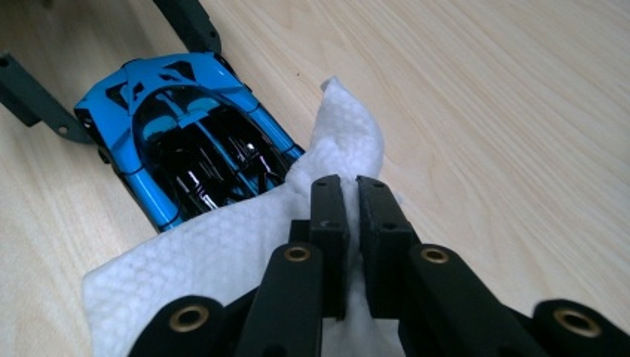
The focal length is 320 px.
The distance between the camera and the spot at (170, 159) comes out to 12.2cm.
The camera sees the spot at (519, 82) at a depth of 21.4cm.
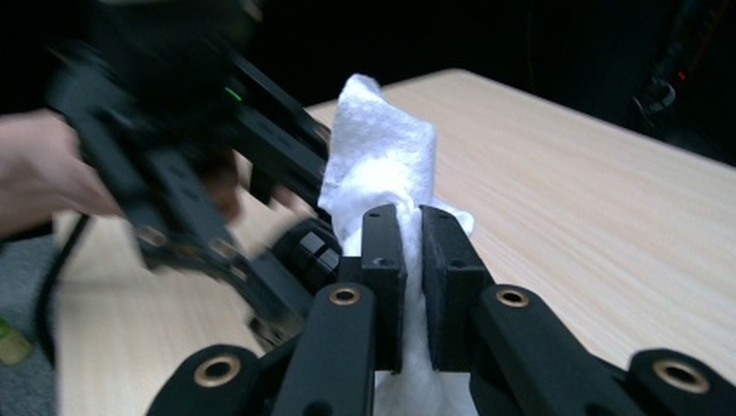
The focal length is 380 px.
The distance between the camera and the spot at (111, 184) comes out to 12.7cm.
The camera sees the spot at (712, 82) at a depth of 139.6cm.
